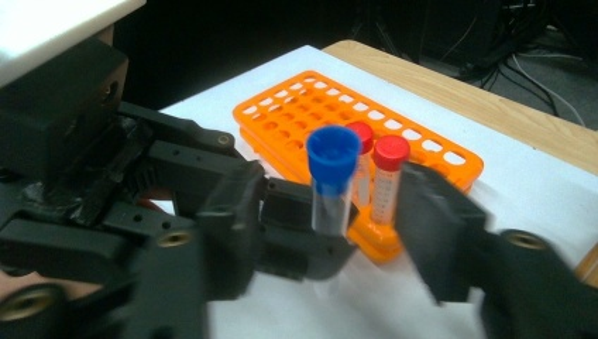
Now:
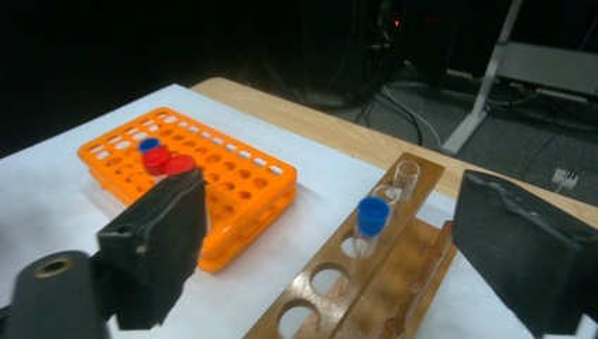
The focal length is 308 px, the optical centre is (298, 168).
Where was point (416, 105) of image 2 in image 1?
[556, 82]
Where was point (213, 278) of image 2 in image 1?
[377, 268]
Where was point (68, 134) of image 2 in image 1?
[211, 91]
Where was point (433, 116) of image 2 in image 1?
[580, 98]
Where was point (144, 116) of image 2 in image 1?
[292, 79]
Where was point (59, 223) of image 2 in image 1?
hidden
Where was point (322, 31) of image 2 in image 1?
out of view
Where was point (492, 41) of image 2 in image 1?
out of view
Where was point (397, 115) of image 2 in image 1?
[527, 93]
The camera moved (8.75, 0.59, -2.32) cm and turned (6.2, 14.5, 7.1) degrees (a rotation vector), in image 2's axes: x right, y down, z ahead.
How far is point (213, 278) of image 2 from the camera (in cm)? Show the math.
Same point in image 1: (377, 268)
Lens distortion: small
With the camera's turn undone = (377, 268) rotated by (-6.2, -14.5, -7.1) degrees = (313, 296)
Shift in x = 313 - 213 = 100 px
Pixels from centre = 313 - 298 = 15 px
Depth = (focal length * move right - pixels from centre * move ahead) / shift = (308 * 8.75 - 15 * (-2.32)) / 100 = (2695 - (-34.8)) / 100 = 2729.8 / 100 = 27.3 cm
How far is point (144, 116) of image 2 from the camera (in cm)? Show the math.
Same point in image 1: (292, 79)
Lens distortion: small
With the camera's turn undone = (292, 79) rotated by (-6.2, -14.5, -7.1) degrees = (204, 118)
Shift in x = 204 - 144 = 60 px
Pixels from centre = 204 - 298 = -94 px
Depth = (focal length * move right - pixels from centre * move ahead) / shift = (308 * 8.75 - (-94) * (-2.32)) / 60 = (2695 - 218.08) / 60 = 2476.92 / 60 = 41.3 cm
